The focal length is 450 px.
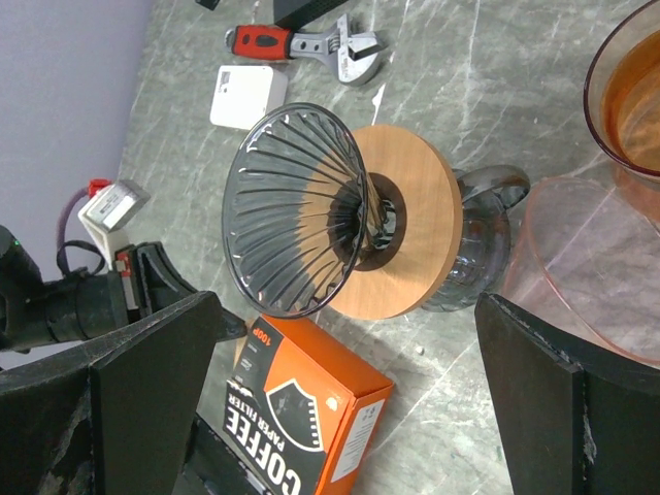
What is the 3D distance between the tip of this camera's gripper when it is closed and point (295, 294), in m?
0.099

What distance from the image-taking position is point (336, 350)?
405 millimetres

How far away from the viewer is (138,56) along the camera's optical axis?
75.0 centimetres

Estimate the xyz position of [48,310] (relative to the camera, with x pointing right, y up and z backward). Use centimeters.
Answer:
(-23.3, -5.3, -39.0)

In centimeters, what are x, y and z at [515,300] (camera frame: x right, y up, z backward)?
(13.4, -3.9, -31.5)

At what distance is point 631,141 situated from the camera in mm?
269

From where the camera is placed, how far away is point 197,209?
603 mm

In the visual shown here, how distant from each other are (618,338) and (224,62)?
529 mm

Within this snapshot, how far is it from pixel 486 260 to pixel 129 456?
254 mm

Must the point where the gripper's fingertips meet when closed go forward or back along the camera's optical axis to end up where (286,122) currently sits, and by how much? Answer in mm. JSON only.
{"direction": "forward", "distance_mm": 91}

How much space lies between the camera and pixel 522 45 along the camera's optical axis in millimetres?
320

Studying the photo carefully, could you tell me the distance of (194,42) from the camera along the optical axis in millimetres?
627

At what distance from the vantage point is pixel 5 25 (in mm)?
628

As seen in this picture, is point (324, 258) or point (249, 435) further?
point (249, 435)

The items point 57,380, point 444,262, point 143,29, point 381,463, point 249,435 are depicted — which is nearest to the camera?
point 57,380

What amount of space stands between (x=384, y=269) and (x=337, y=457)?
0.183 meters

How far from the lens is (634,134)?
26.8cm

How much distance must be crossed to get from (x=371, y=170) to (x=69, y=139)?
0.633 meters

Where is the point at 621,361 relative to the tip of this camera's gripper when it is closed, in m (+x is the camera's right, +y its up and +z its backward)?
(0.051, -0.004, 0.067)

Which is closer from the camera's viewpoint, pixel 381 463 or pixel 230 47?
pixel 381 463

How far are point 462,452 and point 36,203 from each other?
0.711 metres

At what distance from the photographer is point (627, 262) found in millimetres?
268

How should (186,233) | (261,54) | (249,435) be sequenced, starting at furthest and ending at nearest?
(186,233) > (261,54) > (249,435)

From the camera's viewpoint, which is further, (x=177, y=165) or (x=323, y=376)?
(x=177, y=165)

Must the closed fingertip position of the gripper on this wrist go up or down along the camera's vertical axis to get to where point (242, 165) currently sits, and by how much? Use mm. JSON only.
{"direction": "up", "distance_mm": 65}

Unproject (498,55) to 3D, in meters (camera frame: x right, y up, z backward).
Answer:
(0.130, 0.148, -0.332)

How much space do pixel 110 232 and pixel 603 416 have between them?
0.391m
